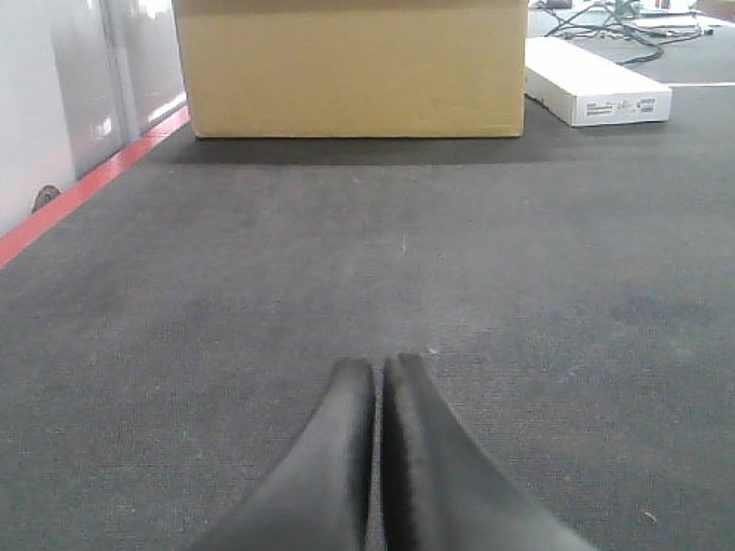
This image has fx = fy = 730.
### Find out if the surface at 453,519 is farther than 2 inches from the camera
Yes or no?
Yes

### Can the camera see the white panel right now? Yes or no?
Yes

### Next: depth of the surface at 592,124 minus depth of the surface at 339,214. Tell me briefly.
The range offset of the surface at 592,124 beyond the surface at 339,214 is 11.3 inches.

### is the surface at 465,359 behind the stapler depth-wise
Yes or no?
The camera can't see the stapler from here.

